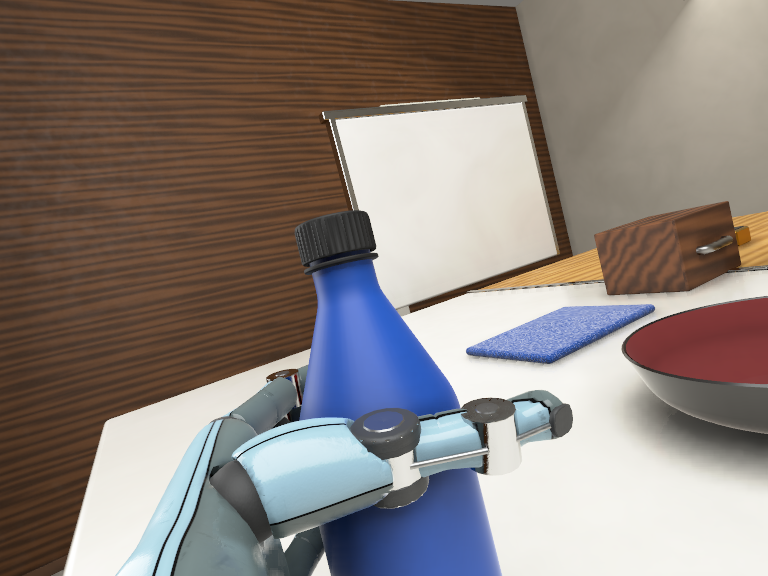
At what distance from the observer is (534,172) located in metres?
1.974

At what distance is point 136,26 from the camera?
7.218 ft

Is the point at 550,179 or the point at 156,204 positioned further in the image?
the point at 550,179

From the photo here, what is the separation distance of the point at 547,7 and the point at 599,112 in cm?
86.3

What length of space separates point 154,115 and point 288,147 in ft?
2.190

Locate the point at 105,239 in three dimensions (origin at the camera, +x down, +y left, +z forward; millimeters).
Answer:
(-222, 1273, 2085)

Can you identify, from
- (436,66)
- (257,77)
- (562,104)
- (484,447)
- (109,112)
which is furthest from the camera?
(562,104)

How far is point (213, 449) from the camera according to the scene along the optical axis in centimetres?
14.9

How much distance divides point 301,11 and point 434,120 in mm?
1463

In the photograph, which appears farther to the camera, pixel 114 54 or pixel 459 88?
pixel 459 88

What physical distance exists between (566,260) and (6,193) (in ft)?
7.571

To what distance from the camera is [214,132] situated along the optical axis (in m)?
2.346

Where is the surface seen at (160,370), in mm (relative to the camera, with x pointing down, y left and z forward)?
(391, 1059, 2160)

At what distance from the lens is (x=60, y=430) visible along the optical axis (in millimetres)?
1962

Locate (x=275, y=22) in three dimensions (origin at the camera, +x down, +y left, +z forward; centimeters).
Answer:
(-147.9, 60.4, 254.0)

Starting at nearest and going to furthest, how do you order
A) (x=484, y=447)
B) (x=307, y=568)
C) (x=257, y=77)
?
1. (x=484, y=447)
2. (x=307, y=568)
3. (x=257, y=77)

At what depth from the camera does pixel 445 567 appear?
6.24 inches

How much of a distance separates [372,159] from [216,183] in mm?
1110

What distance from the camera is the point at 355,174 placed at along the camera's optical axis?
155.4 cm

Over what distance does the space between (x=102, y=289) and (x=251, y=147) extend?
1015 mm

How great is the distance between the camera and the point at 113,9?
2.157 meters

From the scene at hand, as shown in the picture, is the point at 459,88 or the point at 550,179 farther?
the point at 550,179

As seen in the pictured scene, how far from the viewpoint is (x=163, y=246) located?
2.199 meters
